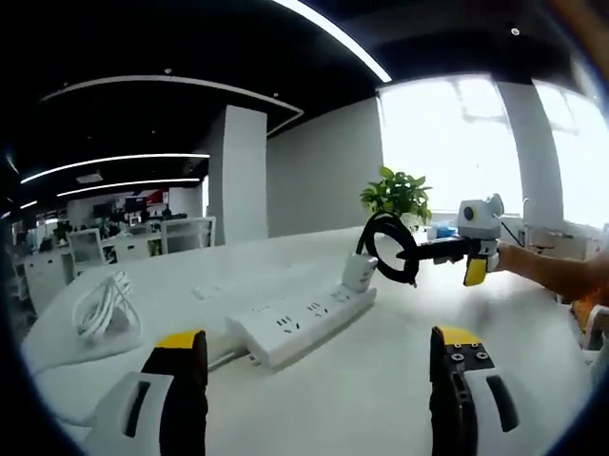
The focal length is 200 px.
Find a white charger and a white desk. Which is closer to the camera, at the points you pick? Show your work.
White charger: pixel (359, 273), depth ≈ 26.9 cm
White desk: pixel (381, 399), depth ≈ 11.7 cm
Comparison: 11.7 < 26.9
Closer to the camera: white desk
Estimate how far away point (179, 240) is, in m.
1.22
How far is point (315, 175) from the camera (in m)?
2.96
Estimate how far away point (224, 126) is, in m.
2.21
